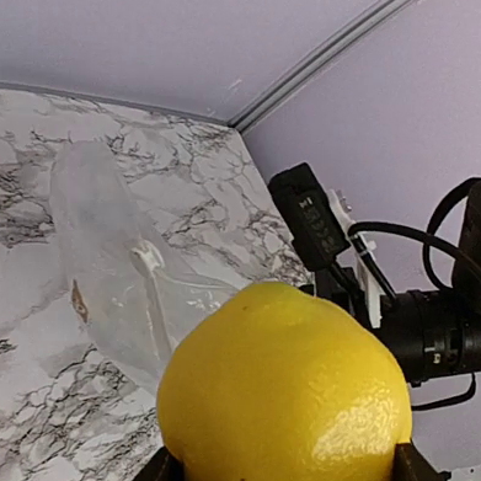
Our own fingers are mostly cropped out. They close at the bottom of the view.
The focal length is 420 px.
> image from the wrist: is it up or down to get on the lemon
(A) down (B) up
B
